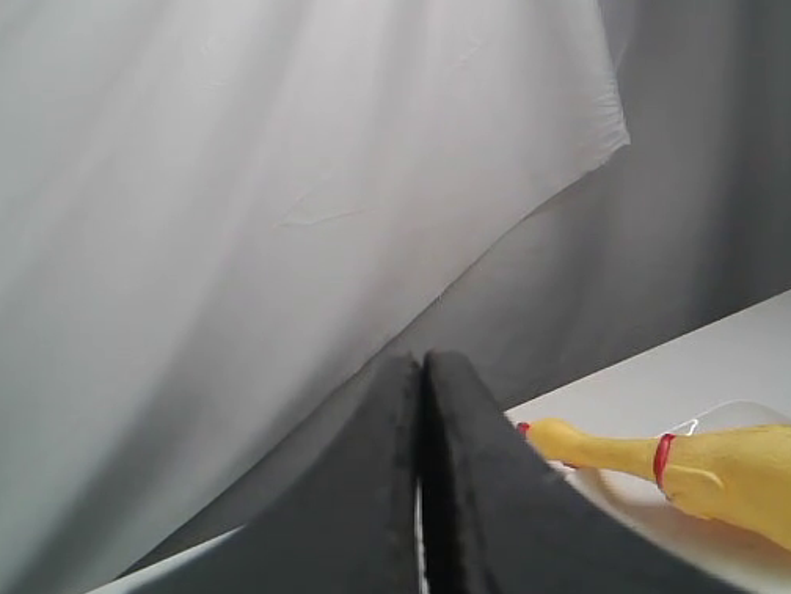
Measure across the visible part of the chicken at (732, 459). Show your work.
Physical size ~ 6.9 cm
Edges: (711, 519), (744, 427)
Size in pixels = sqrt((744 - 711)**2 + (519 - 427)**2) = 98 px
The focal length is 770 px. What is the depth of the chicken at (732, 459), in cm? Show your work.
Depth = focal length * physical size / size in pixels = 770 * 6.9 / 98 = 54.2 cm
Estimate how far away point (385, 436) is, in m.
0.089
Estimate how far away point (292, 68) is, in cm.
88.4
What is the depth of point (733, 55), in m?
1.063
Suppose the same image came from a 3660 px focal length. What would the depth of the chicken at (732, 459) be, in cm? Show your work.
Depth = focal length * physical size / size in pixels = 3660 * 6.9 / 98 = 257.7 cm
